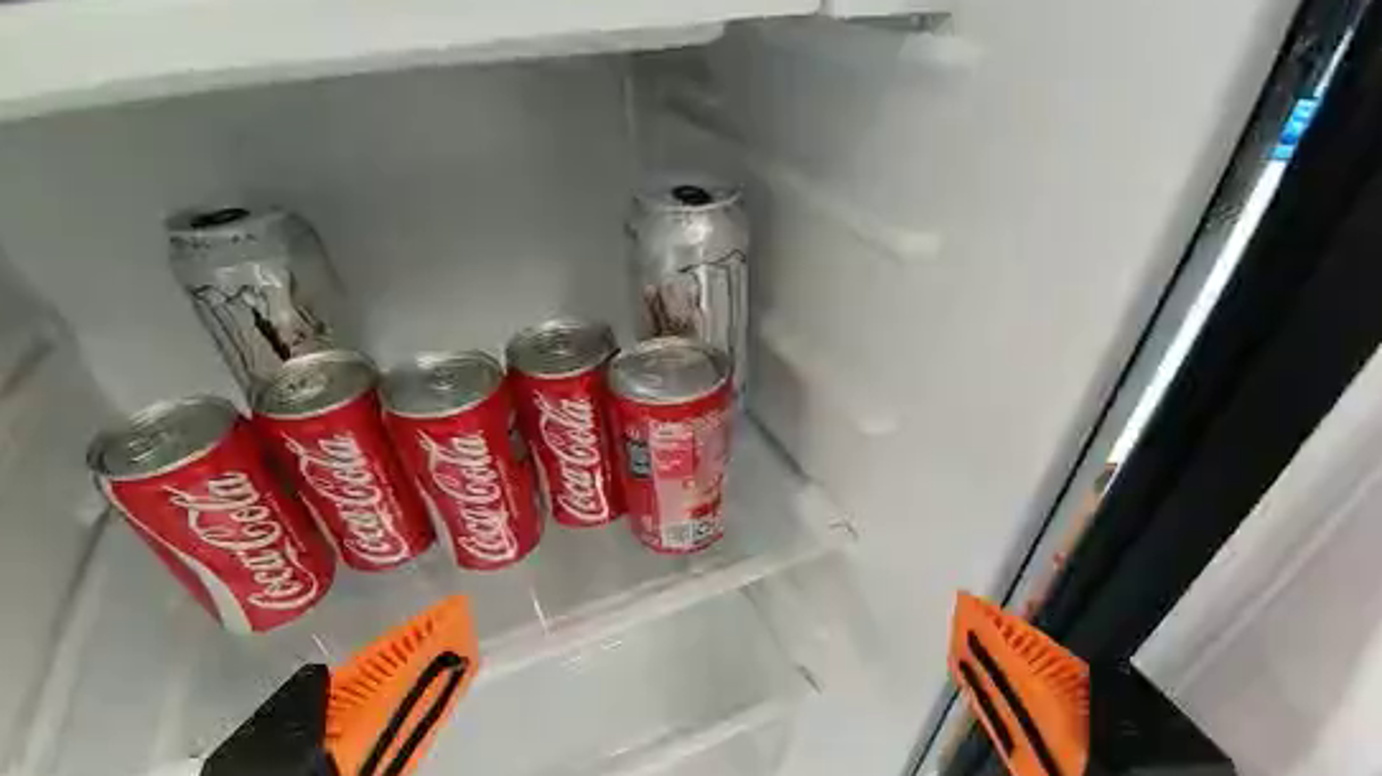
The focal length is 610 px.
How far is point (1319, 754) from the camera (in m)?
0.122
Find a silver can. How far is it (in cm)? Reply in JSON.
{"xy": [691, 225], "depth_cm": 28.8}
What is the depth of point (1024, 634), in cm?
15.3
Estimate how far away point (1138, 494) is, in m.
0.194
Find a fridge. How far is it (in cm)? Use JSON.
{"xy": [973, 64], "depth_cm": 18.6}
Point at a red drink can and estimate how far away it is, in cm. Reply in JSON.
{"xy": [316, 415], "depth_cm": 25.8}
